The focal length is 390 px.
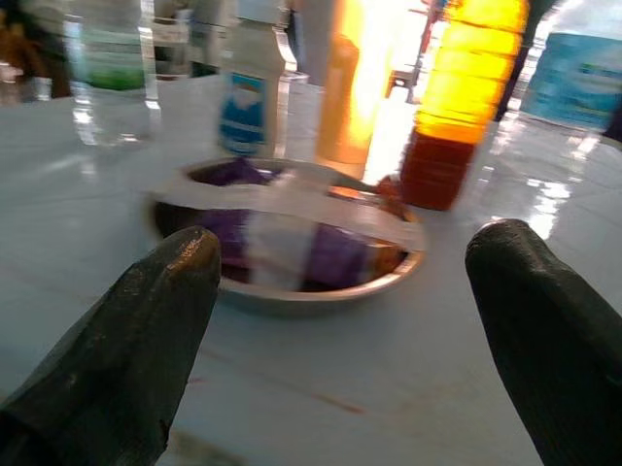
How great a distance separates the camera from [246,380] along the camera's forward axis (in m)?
0.156

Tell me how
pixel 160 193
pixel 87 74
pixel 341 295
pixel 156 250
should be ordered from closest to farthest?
1. pixel 156 250
2. pixel 341 295
3. pixel 160 193
4. pixel 87 74

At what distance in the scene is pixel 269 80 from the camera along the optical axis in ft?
0.980

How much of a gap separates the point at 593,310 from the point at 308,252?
13.6 cm

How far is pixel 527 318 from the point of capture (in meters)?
0.074

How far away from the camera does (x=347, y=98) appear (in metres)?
0.306

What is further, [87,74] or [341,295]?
[87,74]

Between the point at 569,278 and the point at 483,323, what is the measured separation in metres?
0.025

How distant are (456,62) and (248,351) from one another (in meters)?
0.252

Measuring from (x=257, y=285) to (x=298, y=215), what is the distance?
1.78 inches

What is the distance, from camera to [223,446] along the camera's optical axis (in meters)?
0.131

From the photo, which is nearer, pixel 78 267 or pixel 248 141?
pixel 78 267

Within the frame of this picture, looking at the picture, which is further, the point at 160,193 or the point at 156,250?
the point at 160,193

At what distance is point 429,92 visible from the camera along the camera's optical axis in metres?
0.310

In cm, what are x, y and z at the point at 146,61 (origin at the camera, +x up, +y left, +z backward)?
(14.3, 14.0, -33.7)

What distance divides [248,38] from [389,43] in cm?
10.2

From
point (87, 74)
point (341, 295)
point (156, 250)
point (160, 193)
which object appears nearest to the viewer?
point (156, 250)

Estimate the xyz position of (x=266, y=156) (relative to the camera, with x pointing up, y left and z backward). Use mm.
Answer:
(61, 36, -334)

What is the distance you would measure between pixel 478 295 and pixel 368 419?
0.269ft

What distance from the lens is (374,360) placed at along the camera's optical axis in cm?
17.4

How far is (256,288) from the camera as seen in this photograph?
0.551ft

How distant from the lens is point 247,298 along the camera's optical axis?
0.172 m

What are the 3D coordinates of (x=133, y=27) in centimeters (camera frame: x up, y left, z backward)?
(15.8, 13.8, -30.9)
